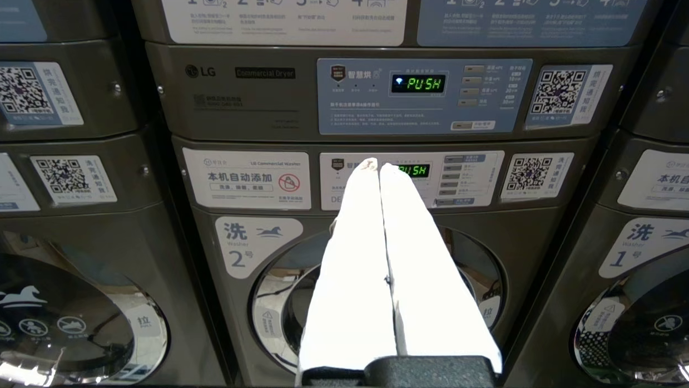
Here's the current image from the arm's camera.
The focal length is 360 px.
> Based on this photo, what's the distance between the display near column 425, row 83 and the spot at pixel column 480, row 104? No need to be exact.
0.08 m.
> What's the distance to the spot at pixel column 480, row 104 from the camera position? No need to be exact.
0.50 m.
> What's the camera's distance to the display near column 425, row 83? No need to be exact.
0.48 m.
> How far from the camera would you say the spot at pixel column 662, row 360 is? No need to be exact.
0.83 m.
> Next: the spot at pixel column 130, row 288 or the spot at pixel column 191, row 355, which is closer to the camera?
The spot at pixel column 130, row 288.
